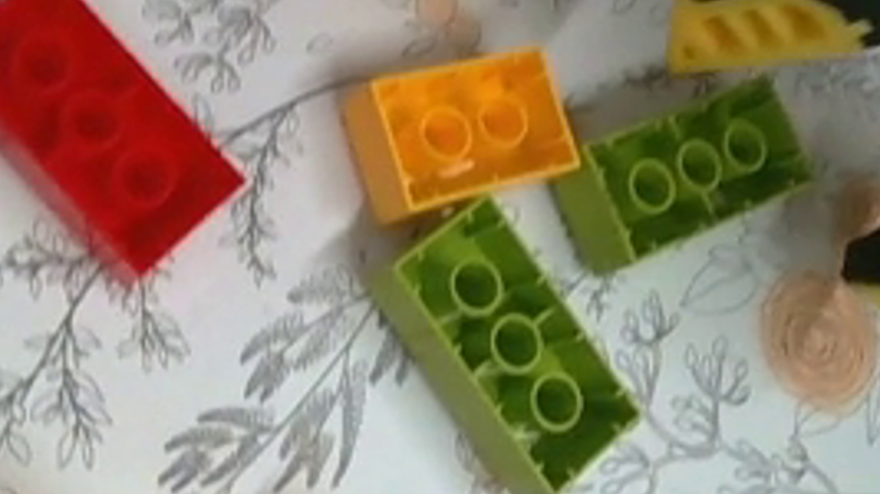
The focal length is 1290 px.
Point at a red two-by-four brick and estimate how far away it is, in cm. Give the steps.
Position in the image: (37, 70)
Edge pixels: (28, 175), (144, 68)
Size in pixels = √((144 - 28)² + (175 - 68)²) = 158 px
Real size ≈ 3.4 cm
Depth = focal length · real size / size in pixels = 1290 · 3.4 / 158 = 27.8 cm
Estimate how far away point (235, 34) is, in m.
0.312
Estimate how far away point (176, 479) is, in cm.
27.8
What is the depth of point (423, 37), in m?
0.332
